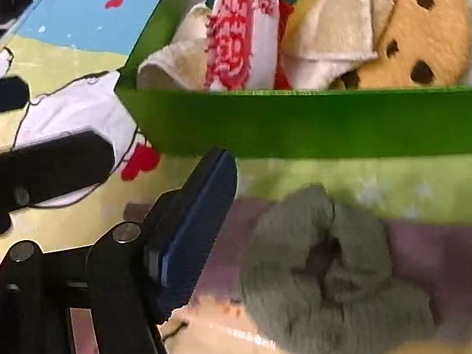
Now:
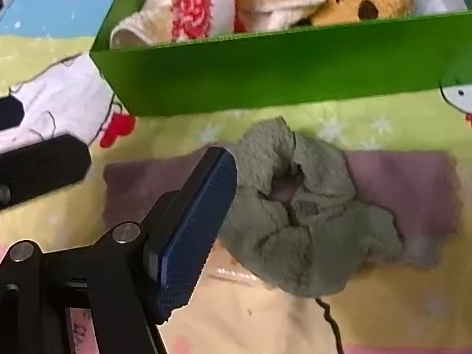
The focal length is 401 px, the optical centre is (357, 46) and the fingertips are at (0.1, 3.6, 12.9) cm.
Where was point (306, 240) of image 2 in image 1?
[339, 321]
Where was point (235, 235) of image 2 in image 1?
[265, 312]
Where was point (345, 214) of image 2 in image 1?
[380, 293]
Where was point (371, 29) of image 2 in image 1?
[425, 97]
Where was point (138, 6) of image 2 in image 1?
[170, 33]
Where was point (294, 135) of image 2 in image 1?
[333, 205]
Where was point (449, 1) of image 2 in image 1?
out of view
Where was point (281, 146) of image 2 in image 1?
[320, 218]
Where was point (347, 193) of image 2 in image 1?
[383, 269]
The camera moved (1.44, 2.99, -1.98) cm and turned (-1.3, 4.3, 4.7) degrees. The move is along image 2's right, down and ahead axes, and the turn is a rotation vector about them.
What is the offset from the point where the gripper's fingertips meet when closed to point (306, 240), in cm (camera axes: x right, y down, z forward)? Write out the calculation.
In image 1: (339, 321)
Lens distortion: too large to triangulate
Estimated depth ≈ 17.1 cm
Right of the camera ≈ -2.4 cm
Down from the camera ≈ 9.1 cm
Offset = (right, down, depth) − fingertips = (-2.4, 9.1, 17.1) − (0.1, 3.6, 12.9) = (-2.5, 5.5, 4.2) cm
Between the fingers? no
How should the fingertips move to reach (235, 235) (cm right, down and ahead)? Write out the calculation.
In image 1: (265, 312)
Lens distortion: too large to triangulate
Estimated depth ≈ 17.0 cm
Right of the camera ≈ -5.9 cm
Down from the camera ≈ 9.1 cm
Offset = (right, down, depth) − fingertips = (-5.9, 9.1, 17.0) − (0.1, 3.6, 12.9) = (-6.0, 5.5, 4.1) cm
Between the fingers? no
